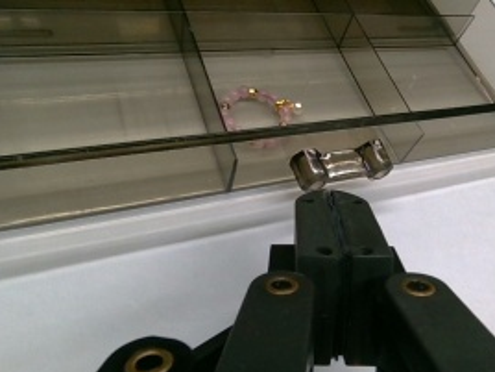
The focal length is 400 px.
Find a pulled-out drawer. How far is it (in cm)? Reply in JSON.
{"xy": [78, 152], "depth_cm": 9.3}
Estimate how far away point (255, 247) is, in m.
0.126
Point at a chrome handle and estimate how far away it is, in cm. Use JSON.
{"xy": [344, 165], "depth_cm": 13.3}
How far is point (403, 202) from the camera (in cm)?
15.1
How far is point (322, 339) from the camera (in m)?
0.080
